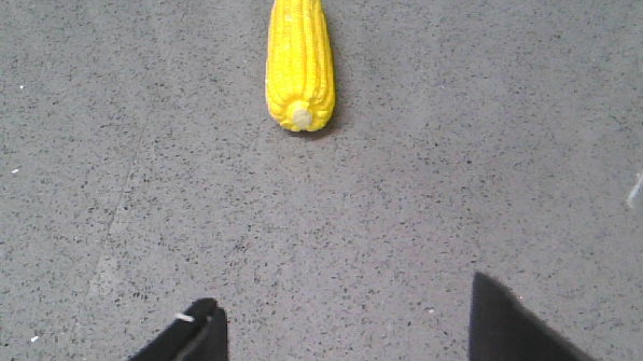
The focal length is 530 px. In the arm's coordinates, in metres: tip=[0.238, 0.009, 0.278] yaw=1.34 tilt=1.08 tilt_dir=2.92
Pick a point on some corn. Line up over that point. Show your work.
Corn: at (301, 54)
Where the gripper would land: below the image
Error right in the image ≈ -0.035 m
Error up in the image ≈ 0.269 m
Image right, in the arm's axes = (cos(yaw), sin(yaw)) = (cos(1.34), sin(1.34)) = (0.229, 0.973)
Image up, in the arm's axes = (-sin(yaw), cos(yaw)) = (-0.973, 0.229)
Move = error right * image right + error up * image up = -0.035 * (0.229, 0.973) + 0.269 * (-0.973, 0.229) = (-0.270, 0.028) m
Target = tip + move = (0.238, 0.009) + (-0.270, 0.028) = (-0.032, 0.037) m
Length of the move = sqrt((-0.270)^2 + 0.028^2) = 0.271 m
Lined up to begin with (within 0.02 m)? 0.271 >= 0.02, so no
